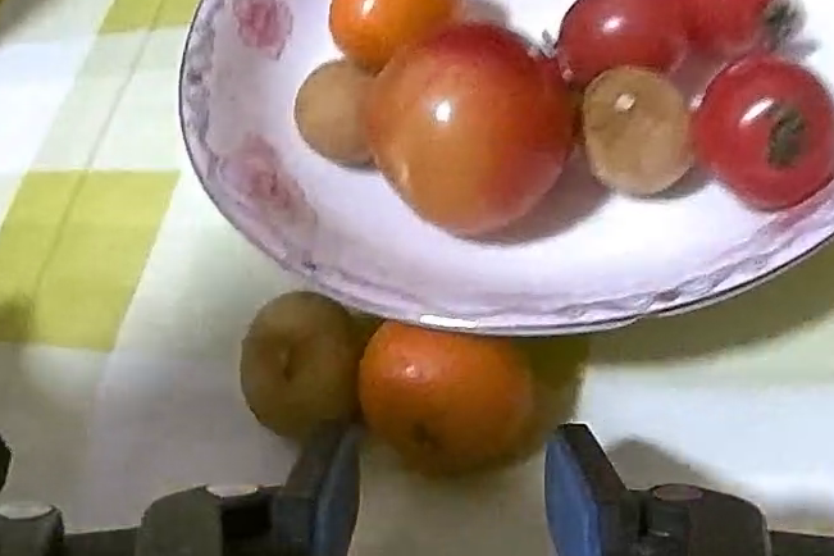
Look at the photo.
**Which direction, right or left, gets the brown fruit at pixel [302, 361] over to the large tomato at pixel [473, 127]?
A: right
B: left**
A

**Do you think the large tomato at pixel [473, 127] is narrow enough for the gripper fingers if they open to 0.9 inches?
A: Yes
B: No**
B

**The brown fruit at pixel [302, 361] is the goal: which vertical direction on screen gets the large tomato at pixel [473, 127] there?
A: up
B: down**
B

